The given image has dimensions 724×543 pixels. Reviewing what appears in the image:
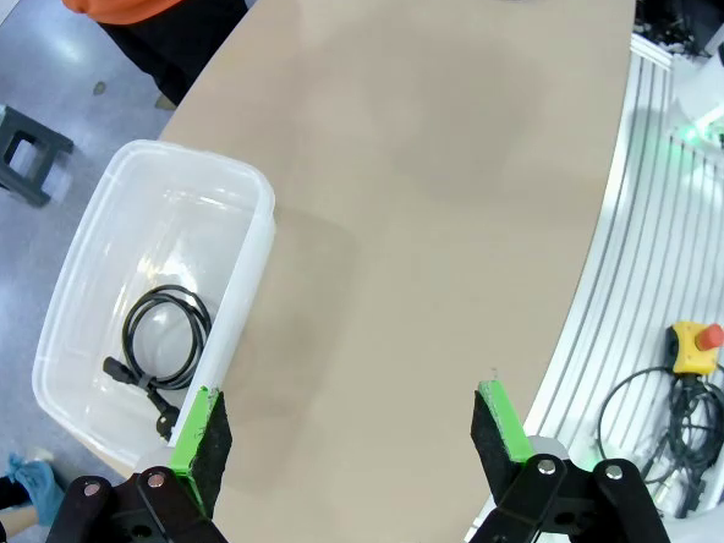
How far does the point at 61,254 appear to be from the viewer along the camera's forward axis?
1.545 metres

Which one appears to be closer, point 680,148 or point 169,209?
point 169,209

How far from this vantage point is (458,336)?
49.5 cm

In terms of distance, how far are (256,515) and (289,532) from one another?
4.4cm

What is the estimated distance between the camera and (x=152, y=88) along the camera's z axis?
5.483 ft

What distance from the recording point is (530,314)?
495 mm

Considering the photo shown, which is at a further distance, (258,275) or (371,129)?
(371,129)

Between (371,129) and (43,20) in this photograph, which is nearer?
(371,129)

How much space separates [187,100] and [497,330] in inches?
21.02

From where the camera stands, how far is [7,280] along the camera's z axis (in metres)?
1.542

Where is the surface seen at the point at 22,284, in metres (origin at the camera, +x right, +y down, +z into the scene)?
(-1.476, 0.048, 1.532)

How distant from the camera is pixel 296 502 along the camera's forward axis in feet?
1.521

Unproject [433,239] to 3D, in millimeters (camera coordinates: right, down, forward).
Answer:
(85, -39, 522)

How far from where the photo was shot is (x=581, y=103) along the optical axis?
553 mm

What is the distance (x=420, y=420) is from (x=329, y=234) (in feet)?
0.794

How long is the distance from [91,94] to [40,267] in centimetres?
83.5

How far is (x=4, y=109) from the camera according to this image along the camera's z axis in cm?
122.0
